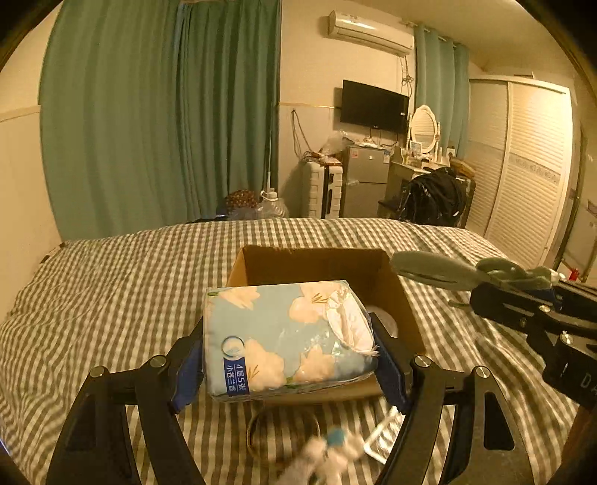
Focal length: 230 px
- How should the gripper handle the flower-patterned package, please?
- Hold it gently by both sides so the clear wrapping doesn't tear or slip.
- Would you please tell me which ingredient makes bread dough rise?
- Yeast
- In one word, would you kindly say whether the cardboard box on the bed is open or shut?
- Open
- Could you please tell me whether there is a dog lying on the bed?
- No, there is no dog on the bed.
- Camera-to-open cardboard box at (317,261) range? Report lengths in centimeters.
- The estimated depth of the open cardboard box at (317,261) from the camera is 33.8 centimeters.
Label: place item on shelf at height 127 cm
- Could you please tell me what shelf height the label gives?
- 127 cm
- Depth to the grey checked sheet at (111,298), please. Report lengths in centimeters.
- The camera depth at the grey checked sheet at (111,298) is 34.7 centimeters.
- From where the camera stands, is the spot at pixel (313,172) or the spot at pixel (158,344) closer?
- Of the spot at pixel (313,172) and the spot at pixel (158,344), the one in front from the camera's view is the spot at pixel (158,344).
